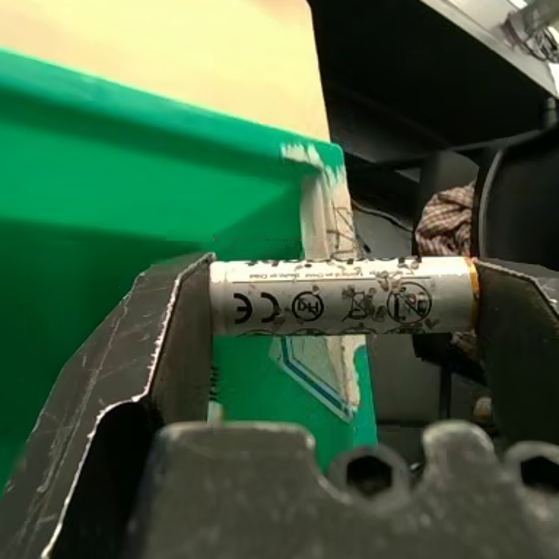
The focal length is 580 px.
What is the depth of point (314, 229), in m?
0.20
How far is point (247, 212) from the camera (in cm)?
20.5
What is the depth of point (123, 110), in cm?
14.8
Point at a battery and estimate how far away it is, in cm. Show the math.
Position in the image: (342, 297)
Opposite edges: (343, 262), (344, 333)
Apparent span = sqrt((344 - 343)^2 + (333 - 262)^2) = 71 px
Real span: about 1.3 cm
Depth = focal length * real span / apparent span = 580 * 1.3 / 71 = 10.6 cm
